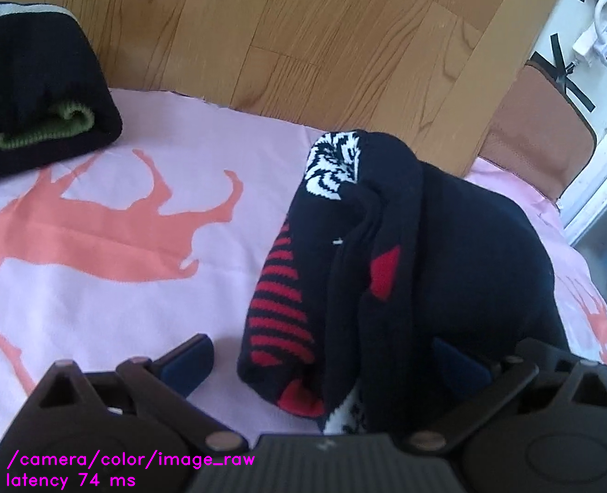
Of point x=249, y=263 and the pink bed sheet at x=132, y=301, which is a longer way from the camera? Of the two, point x=249, y=263 and the pink bed sheet at x=132, y=301, the farther is point x=249, y=263.
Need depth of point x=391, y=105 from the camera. Looking through the camera, point x=391, y=105 is about 0.401 m away.
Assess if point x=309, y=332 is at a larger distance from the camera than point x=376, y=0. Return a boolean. false
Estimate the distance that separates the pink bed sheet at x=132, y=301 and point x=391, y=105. A string stretched from the pink bed sheet at x=132, y=301 to point x=391, y=105 would measure 0.378 m.
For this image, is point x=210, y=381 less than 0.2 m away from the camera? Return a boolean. true
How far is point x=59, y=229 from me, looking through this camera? From the lens, point x=59, y=229 is about 0.154 m away.
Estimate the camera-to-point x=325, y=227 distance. The range from the camera to point x=325, y=227 is 0.139 m.
